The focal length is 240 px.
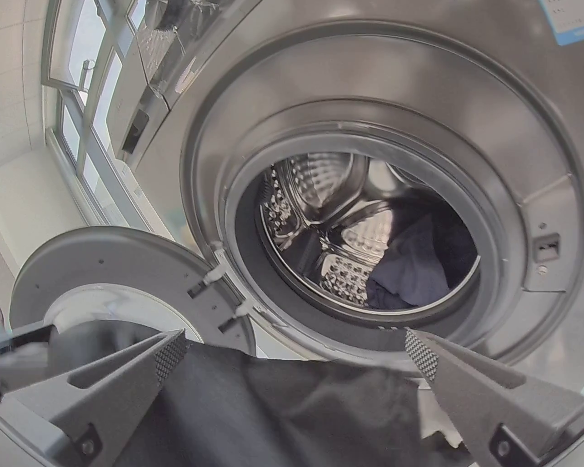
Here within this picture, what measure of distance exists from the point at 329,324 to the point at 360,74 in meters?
0.345

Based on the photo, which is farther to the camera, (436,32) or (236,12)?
(236,12)

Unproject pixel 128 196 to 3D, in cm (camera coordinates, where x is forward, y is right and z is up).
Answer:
(211.3, -168.9, 35.6)

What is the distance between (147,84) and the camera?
20.2 centimetres

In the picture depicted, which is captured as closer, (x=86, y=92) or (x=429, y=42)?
(x=429, y=42)

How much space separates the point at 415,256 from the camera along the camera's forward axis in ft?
1.186

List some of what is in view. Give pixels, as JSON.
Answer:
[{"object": "cloth", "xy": [281, 430]}]

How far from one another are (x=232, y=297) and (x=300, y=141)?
0.279 m

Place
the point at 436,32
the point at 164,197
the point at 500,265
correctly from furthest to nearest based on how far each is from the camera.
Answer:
the point at 164,197
the point at 500,265
the point at 436,32

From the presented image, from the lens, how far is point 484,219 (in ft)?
0.456

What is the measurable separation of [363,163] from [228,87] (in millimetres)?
325

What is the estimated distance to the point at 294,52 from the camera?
139mm

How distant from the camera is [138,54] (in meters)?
0.196

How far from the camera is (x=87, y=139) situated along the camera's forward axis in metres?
1.987

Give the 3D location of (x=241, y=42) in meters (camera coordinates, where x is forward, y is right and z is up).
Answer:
(0.144, -0.039, 0.144)

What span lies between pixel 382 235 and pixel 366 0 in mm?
483

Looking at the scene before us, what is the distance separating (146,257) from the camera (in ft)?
0.992

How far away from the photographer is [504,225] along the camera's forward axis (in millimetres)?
135
